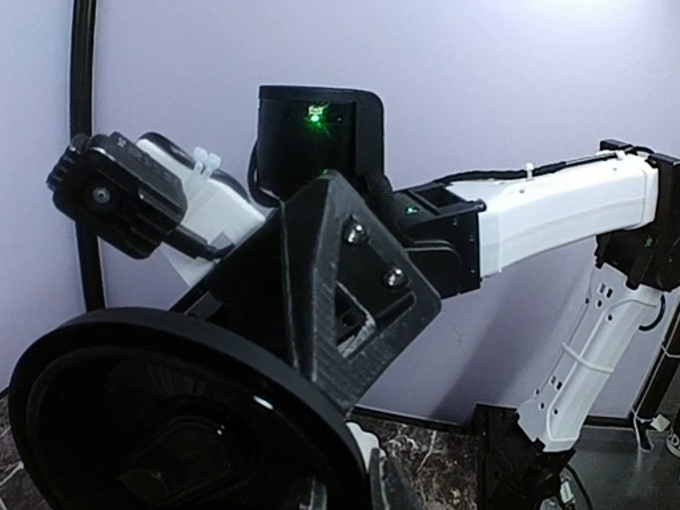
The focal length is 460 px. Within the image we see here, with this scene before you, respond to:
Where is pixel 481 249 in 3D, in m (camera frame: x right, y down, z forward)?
(0.089, -0.003, 0.280)

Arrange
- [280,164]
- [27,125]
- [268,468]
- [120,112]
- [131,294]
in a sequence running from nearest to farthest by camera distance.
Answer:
[268,468], [280,164], [27,125], [120,112], [131,294]

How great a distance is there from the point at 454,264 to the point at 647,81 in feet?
1.58

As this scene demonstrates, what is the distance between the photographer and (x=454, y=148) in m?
0.58

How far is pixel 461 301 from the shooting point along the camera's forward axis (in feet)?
2.14

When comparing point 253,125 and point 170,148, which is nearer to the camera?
point 170,148

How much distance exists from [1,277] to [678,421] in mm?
1087

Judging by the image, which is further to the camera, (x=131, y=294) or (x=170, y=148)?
(x=131, y=294)

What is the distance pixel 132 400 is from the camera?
9.9 cm

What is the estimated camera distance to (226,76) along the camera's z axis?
62.0cm

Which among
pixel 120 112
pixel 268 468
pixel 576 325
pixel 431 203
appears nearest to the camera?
pixel 268 468

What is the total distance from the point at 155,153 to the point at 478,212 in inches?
7.38

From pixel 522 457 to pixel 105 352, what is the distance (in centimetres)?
46.0

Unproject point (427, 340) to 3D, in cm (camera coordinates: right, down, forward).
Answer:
(13.4, 13.1, 68.4)

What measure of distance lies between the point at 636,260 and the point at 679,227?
4.7 centimetres

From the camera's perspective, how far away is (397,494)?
0.07 metres

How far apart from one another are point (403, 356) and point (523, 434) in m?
0.29

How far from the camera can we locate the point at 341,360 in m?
0.12

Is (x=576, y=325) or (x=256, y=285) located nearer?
(x=256, y=285)

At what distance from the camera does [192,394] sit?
0.10m

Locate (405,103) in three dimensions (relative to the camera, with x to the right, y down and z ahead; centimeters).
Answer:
(8.7, -20.1, 57.9)

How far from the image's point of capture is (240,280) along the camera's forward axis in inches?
6.96

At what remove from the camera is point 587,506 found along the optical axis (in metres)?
0.48
